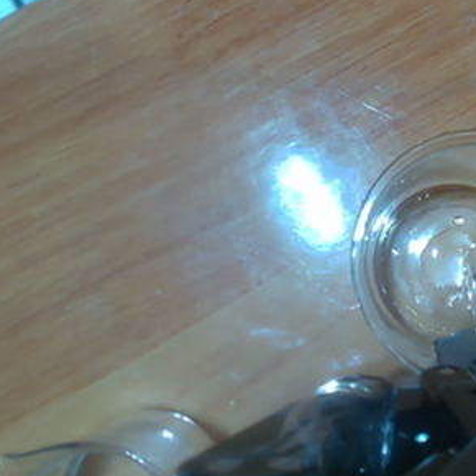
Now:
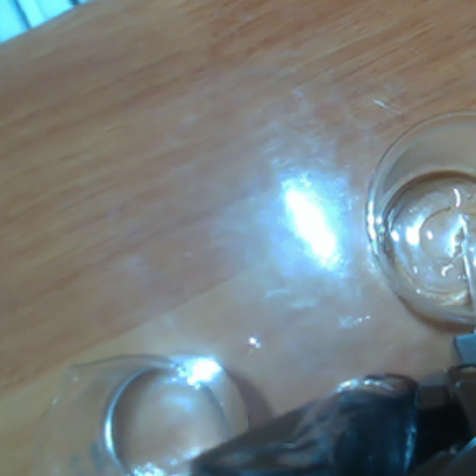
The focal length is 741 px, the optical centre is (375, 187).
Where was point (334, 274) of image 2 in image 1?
[324, 308]
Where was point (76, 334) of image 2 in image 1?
[33, 386]
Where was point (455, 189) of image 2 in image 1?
[462, 205]
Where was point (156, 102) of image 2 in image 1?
[114, 116]
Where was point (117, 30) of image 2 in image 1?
[66, 34]
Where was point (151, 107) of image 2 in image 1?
[109, 122]
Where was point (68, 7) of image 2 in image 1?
[10, 9]
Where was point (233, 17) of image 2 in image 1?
[199, 13]
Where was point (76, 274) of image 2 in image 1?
[30, 318]
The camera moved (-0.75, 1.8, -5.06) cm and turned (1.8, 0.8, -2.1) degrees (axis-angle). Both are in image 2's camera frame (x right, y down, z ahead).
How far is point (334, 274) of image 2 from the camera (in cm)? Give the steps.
Match in image 1: (324, 308)
Lens distortion: small
Corrected for the turn = (324, 308) rotated by (-1.8, -0.8, 2.1) degrees = (308, 330)
Disparity in y = 330 - 274 = 56 px
Pixels from centre = 330 - 187 = 143 px
Depth = (focal length * move down - pixels from centre * move ahead) / disparity = (741 * 1.8 - 143 * (-5.06)) / 56 = (1333.8 - (-723.58)) / 56 = 2057.38 / 56 = 36.7 cm
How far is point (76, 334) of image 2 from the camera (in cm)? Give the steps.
Match in image 1: (33, 386)
Lens distortion: small
Corrected for the turn = (33, 386) rotated by (-1.8, -0.8, 2.1) degrees = (10, 399)
Disparity in x = 10 - 76 = -66 px
Pixels from centre = 10 - 375 = -365 px
Depth = (focal length * move right - pixels from centre * move ahead) / disparity = (741 * (-0.75) - (-365) * (-5.06)) / (-66) = (-555.75 - 1846.9) / (-66) = -2402.65 / (-66) = 36.4 cm
